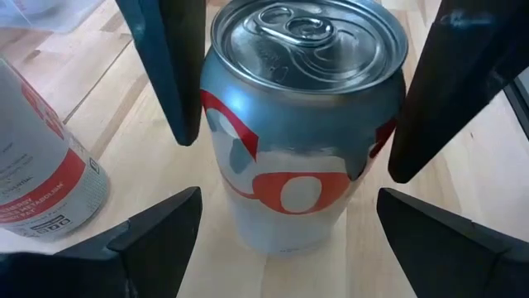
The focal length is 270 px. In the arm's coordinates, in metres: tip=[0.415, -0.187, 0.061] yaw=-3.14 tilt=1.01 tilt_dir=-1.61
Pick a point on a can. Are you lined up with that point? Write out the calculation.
Can: at (303, 86)
Where the gripper would land if lowered vertically: (291, 198)
Offset right in the picture ~ -0.005 m (as if seen from straight overhead; perspective puts the point's pixel right of the landing spot)
Offset up in the picture ~ -0.002 m
Picture right, in the arm's axes = (cos(yaw), sin(yaw)) = (cos(-3.14), sin(-3.14)) = (-1.000, -0.002)
Picture up, in the arm's axes = (-sin(yaw), cos(yaw)) = (0.002, -1.000)
Move = offset right * picture right + offset up * picture up = -0.005 * (-1.000, -0.002) + (-0.002) * (0.002, -1.000) = (0.005, 0.002) m
New position = tip + move = (0.415, -0.187) + (0.005, 0.002) = (0.420, -0.185) m
Length of the move = sqrt(0.005**2 + 0.002**2) = 0.005 m
Lined up (within 0.02 m)? 0.005 < 0.02, so yes
